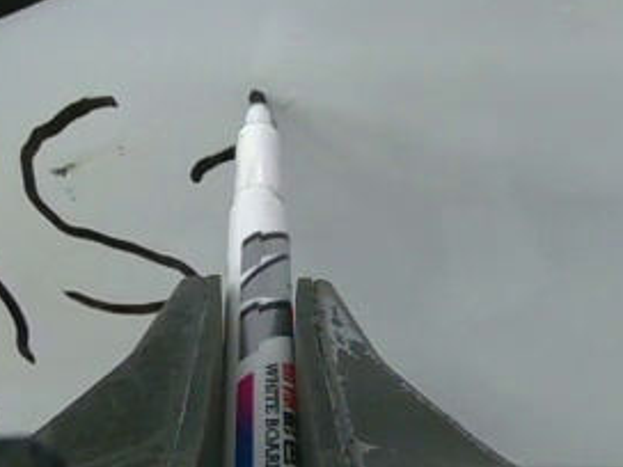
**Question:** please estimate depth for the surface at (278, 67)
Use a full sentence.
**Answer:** In this image, the depth of the surface at (278, 67) is roughly 183 millimeters.

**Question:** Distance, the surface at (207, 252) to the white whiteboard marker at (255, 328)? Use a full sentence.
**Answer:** The 3D distance between the surface at (207, 252) and the white whiteboard marker at (255, 328) comes to 91 millimeters.

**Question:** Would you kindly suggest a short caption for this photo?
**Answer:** Gripper writing on a pale board

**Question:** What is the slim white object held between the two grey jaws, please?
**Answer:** It is a whiteboard marker.

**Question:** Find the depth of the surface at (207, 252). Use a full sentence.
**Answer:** Along the camera's viewing axis, the surface at (207, 252) is 210 millimeters out.

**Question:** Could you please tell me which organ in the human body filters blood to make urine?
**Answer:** The kidney

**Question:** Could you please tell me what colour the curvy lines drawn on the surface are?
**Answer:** Black

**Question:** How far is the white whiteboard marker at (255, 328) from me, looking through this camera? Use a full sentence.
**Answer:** The estimated depth of the white whiteboard marker at (255, 328) from the camera is 120 millimeters.

